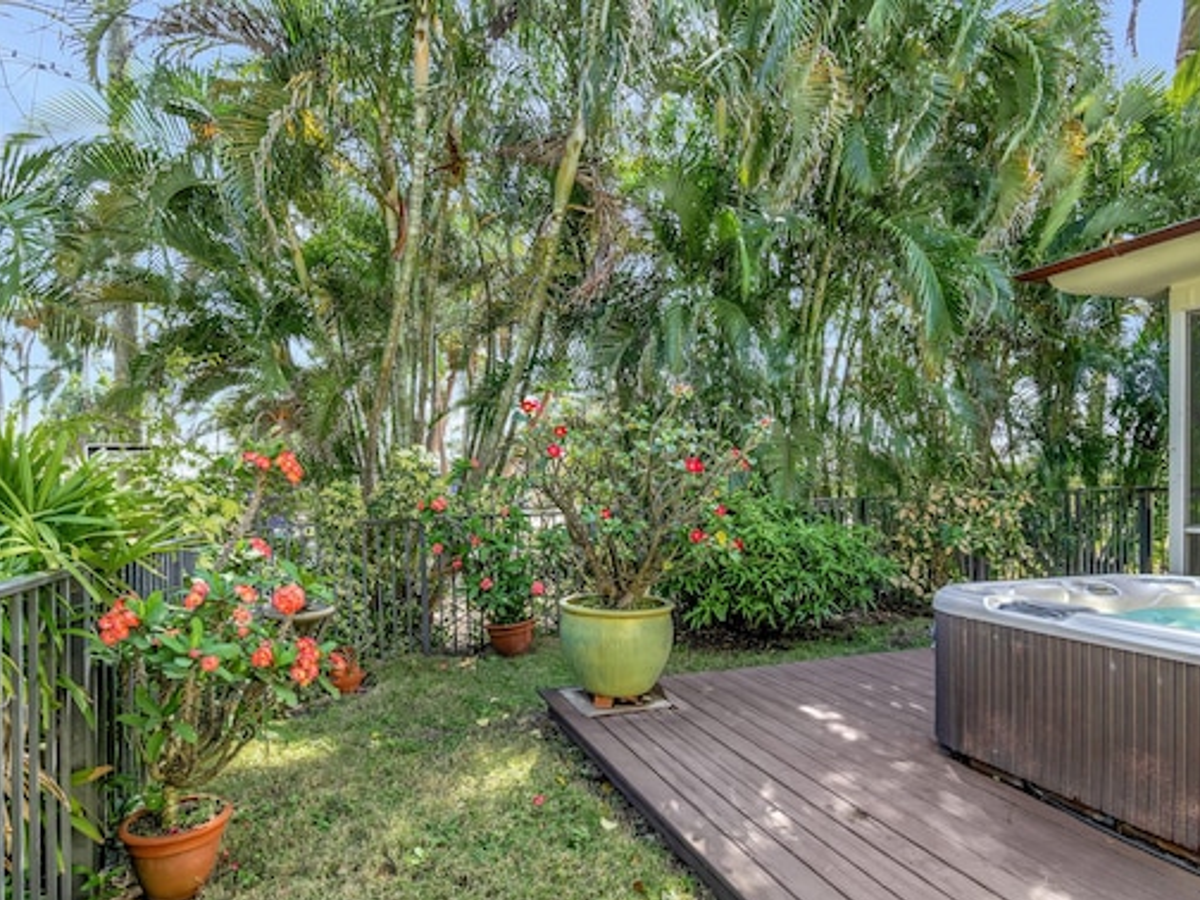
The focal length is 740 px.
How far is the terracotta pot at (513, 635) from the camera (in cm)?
543.4
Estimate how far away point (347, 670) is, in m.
4.637
